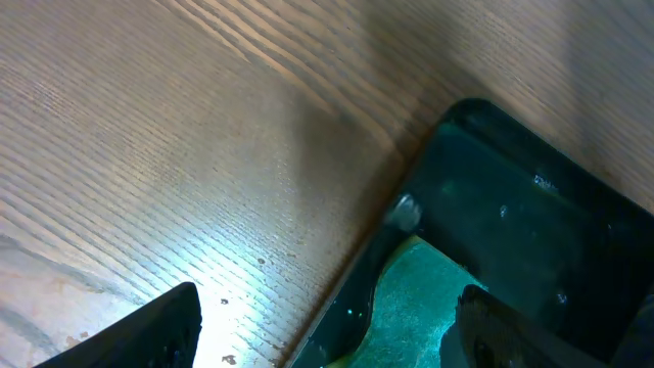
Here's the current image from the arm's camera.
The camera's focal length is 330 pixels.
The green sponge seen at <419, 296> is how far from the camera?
8.8 in
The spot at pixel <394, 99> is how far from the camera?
10.0 in
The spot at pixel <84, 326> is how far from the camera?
8.9 in
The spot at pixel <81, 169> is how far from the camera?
9.0 in
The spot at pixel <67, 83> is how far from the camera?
9.0 in
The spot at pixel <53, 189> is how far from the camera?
8.9 in
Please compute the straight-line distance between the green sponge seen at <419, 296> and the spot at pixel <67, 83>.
11.2 in
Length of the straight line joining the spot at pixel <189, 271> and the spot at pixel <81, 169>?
4.1 in
